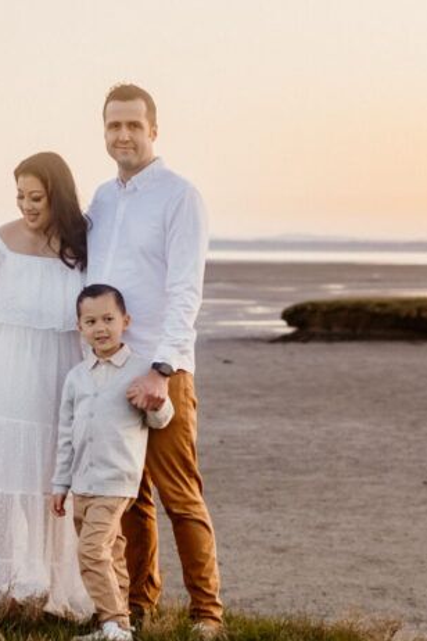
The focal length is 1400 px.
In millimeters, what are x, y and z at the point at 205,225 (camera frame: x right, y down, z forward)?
(-34, -400, 5943)

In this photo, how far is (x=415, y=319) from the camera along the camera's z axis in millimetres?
26637

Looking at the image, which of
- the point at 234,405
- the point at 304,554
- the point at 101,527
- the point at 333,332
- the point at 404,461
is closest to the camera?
the point at 101,527

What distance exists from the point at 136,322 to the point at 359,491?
4769mm

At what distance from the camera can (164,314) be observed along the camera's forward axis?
5.87 meters

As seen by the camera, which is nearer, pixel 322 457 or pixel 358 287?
pixel 322 457

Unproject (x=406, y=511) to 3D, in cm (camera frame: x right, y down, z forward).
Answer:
(131, 130, 955)

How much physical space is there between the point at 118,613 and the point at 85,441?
717mm

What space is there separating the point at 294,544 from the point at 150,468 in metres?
2.56

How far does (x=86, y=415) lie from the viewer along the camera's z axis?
569cm

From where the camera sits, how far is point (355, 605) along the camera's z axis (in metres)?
6.83

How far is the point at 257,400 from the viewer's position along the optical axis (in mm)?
16178

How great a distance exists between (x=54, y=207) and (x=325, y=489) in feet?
16.0

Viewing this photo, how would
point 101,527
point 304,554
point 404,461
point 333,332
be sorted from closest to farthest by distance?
point 101,527
point 304,554
point 404,461
point 333,332

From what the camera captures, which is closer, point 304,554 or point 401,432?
point 304,554

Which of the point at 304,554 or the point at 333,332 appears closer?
the point at 304,554

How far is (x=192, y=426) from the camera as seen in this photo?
5993mm

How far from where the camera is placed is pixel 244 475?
11.0 m

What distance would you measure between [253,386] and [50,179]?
11892 mm

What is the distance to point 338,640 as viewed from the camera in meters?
5.57

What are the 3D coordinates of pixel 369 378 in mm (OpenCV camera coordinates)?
(2092, 780, 18970)

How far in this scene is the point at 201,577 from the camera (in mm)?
5949

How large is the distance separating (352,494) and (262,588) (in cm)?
306
